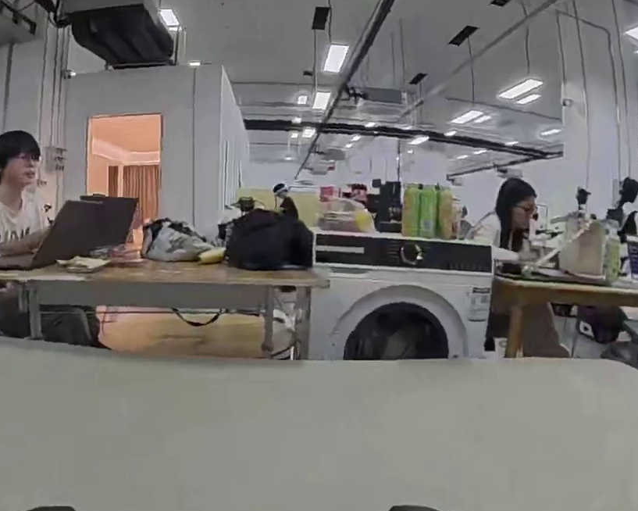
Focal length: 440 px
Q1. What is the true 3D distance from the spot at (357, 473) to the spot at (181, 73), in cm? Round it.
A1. 638cm.

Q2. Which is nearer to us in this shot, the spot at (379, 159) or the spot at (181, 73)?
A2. The spot at (181, 73).

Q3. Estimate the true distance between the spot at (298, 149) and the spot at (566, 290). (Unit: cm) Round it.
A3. 717cm.

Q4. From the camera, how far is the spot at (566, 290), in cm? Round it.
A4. 135cm.

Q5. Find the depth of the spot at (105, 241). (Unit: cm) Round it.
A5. 134cm.

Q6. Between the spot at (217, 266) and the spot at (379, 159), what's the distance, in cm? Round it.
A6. 756cm.

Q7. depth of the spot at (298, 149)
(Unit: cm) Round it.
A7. 813cm.

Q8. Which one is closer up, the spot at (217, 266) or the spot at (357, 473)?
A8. The spot at (357, 473).

